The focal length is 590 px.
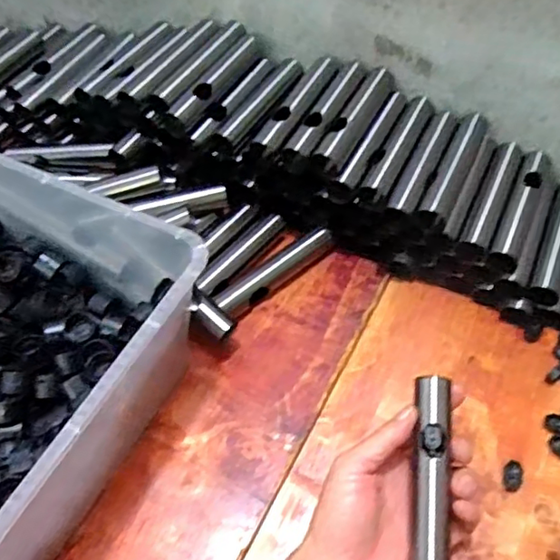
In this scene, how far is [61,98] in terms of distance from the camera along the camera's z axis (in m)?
0.613

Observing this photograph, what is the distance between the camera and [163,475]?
17.70 inches

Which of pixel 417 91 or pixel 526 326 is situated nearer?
pixel 526 326

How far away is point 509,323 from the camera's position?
1.708 feet

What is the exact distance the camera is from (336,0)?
0.536 m

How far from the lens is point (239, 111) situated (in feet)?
1.870

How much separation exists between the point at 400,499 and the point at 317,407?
10.4 cm

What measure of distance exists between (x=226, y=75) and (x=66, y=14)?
292mm

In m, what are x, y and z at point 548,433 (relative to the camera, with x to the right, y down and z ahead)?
(0.210, 0.120, 0.459)

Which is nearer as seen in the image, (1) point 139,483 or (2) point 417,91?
(1) point 139,483

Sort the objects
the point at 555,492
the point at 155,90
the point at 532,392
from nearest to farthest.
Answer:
the point at 555,492 < the point at 532,392 < the point at 155,90

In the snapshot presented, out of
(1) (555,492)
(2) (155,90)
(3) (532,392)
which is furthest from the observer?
(2) (155,90)

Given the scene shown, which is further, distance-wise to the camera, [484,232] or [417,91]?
[417,91]

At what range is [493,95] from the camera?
0.530 m

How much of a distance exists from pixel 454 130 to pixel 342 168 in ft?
0.397

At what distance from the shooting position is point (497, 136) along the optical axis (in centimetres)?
56.3

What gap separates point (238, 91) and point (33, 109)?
0.223 m

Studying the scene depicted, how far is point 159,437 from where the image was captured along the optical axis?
1.529ft

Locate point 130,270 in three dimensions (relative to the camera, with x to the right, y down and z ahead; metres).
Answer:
(-0.122, -0.008, 0.478)

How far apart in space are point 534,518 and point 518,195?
0.884 feet

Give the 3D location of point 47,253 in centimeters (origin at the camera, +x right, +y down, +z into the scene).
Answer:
(-19.4, -2.2, 48.9)

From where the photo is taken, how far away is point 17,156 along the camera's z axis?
2.068 ft

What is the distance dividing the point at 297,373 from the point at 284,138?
205 millimetres
